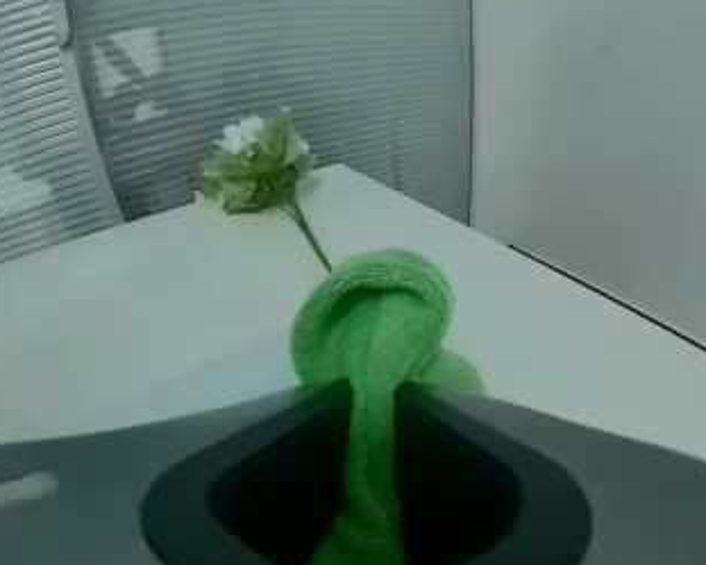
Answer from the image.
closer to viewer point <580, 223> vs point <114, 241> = point <114, 241>
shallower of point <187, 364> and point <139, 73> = point <187, 364>
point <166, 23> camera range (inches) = 21.0
